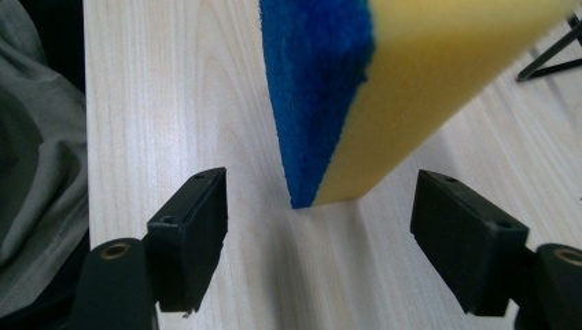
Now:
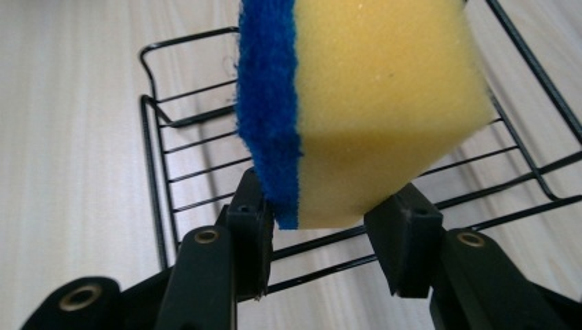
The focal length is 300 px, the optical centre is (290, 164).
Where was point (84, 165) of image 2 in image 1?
out of view
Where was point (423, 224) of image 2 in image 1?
on the gripper
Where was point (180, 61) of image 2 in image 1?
out of view
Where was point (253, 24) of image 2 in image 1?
on the gripper
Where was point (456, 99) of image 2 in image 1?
moved
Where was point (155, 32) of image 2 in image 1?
out of view
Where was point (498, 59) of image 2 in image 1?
out of view
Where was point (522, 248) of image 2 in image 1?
out of view
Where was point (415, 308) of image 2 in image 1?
out of view
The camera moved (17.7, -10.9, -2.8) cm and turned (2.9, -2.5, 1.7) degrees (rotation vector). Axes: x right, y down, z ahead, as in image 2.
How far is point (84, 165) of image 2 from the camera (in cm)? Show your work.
Same point in image 1: out of view, so can't triangulate
Depth ~ 21.1 cm
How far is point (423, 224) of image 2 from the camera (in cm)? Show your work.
Same point in image 1: it moves with the camera, so can't triangulate
Depth ~ 6.9 cm
